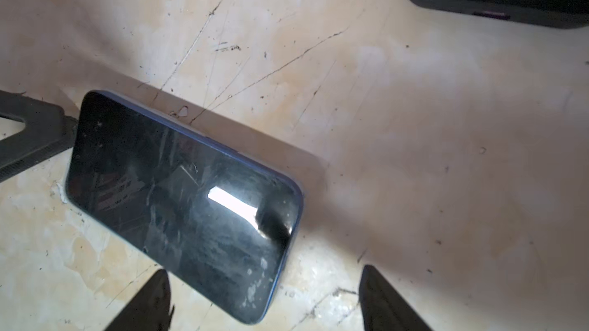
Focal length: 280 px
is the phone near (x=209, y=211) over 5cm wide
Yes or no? Yes
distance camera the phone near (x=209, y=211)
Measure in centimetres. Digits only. 13.9
